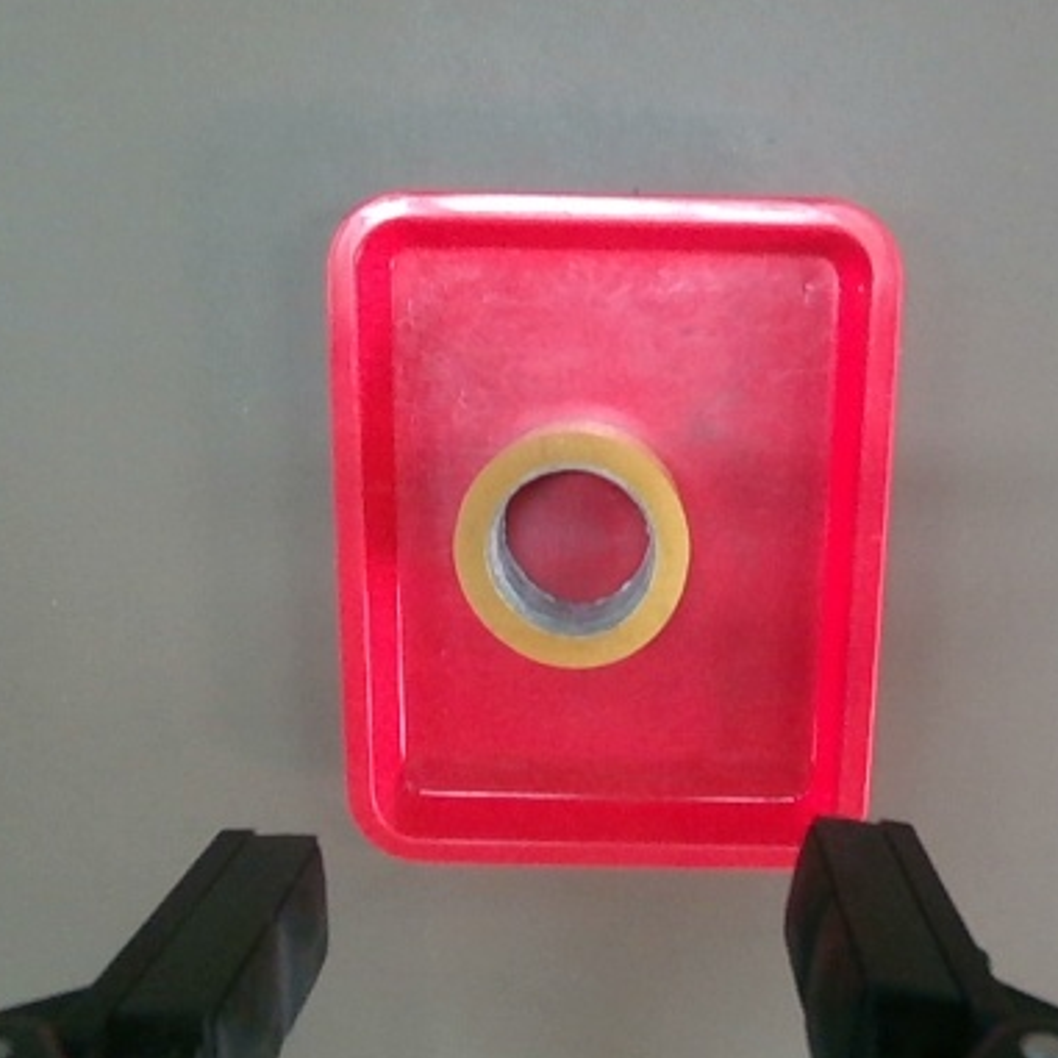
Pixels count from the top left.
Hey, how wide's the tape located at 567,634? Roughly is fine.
roughly 11cm
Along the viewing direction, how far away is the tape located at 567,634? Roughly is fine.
roughly 51cm
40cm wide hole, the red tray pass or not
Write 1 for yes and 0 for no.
1
